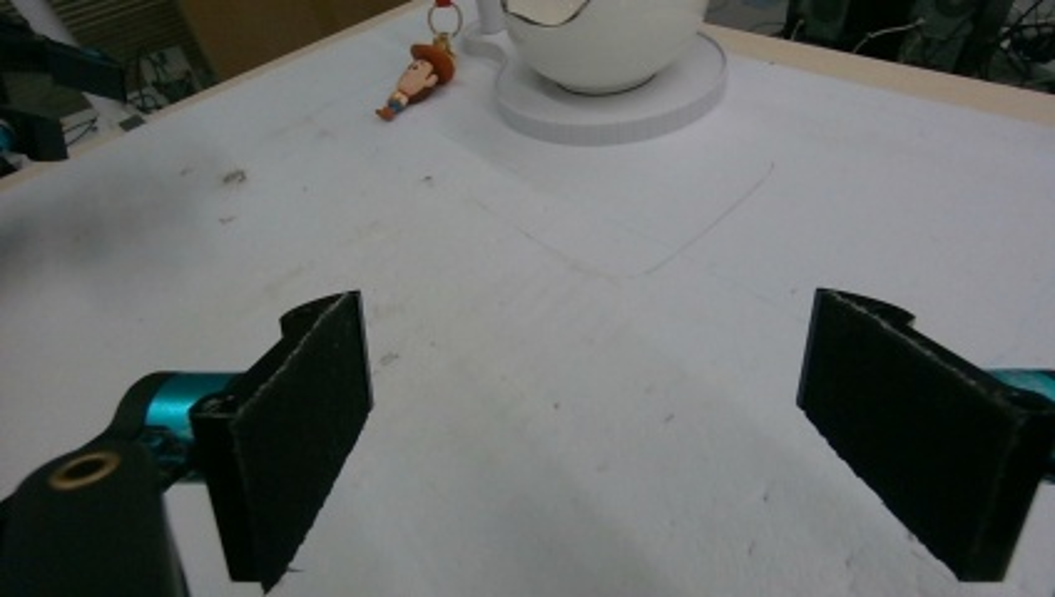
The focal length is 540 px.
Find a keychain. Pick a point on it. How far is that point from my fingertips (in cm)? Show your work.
Where the fingertips would meet: pixel (569, 329), depth ≈ 11.2 cm
Keychain: pixel (429, 70), depth ≈ 42.3 cm
Ahead = object depth - fingertip depth = 42.3 - 11.2 = 31.1 cm
Right of the fingertips ≈ -8.5 cm
Down from the fingertips ≈ -18.4 cm
Total distance = sqrt(ahead^2 + right^2 + down^2) = sqrt(31.1^2 + (-8.5)^2 + (-18.4)^2) = 37.1 cm
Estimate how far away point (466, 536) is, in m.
0.183
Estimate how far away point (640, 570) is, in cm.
16.7
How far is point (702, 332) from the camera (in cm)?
22.9
